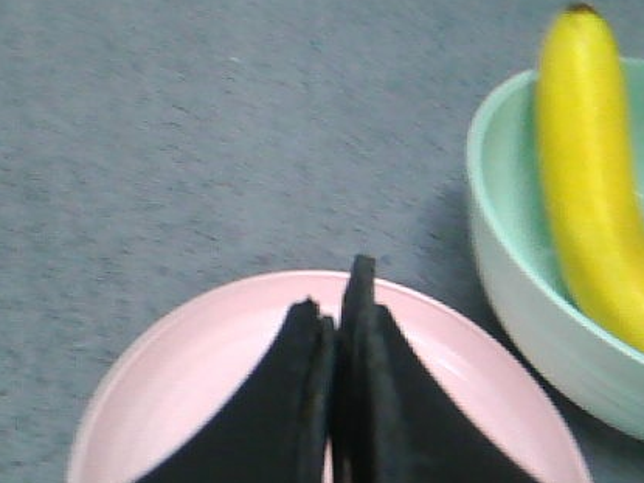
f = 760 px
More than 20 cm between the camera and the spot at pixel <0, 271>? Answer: yes
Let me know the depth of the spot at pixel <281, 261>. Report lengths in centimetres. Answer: The camera is 39.8 cm from the spot at pixel <281, 261>.
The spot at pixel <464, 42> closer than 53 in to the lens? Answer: yes
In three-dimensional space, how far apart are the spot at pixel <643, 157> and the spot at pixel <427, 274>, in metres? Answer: 0.134 m
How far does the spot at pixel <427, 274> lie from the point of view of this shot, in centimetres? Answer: Its depth is about 40.0 cm.
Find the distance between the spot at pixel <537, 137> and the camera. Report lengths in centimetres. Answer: The depth is 38.1 cm.
